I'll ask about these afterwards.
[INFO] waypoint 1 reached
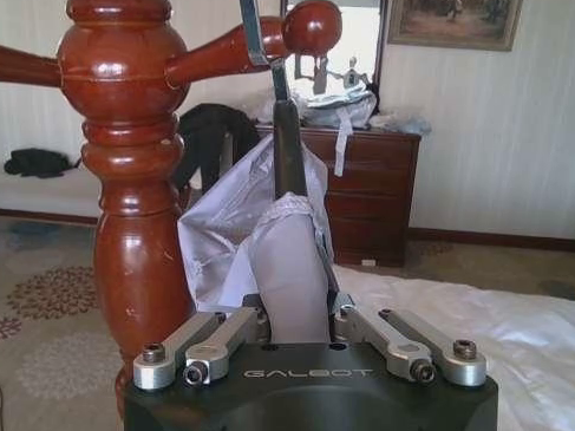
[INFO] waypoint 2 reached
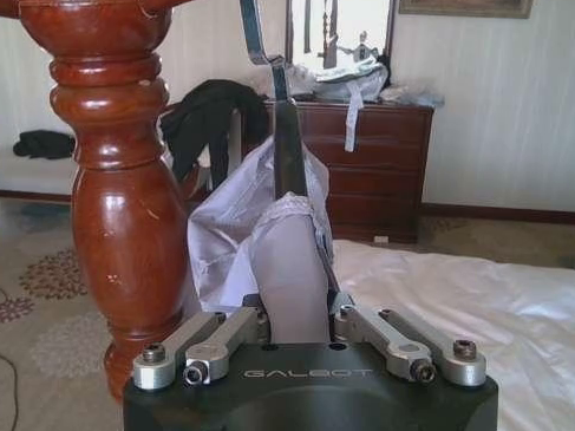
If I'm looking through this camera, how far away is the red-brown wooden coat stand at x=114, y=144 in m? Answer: About 0.28 metres
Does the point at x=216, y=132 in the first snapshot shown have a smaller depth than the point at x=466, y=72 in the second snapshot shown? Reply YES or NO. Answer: YES
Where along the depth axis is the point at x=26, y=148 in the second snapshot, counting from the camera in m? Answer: About 3.36 metres
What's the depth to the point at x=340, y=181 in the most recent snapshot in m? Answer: About 3.02 metres
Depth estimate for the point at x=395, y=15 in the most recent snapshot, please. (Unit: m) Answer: About 3.04 metres
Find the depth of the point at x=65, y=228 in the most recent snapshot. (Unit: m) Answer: About 3.08 metres
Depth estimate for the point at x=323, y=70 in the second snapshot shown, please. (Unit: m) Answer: About 3.05 metres
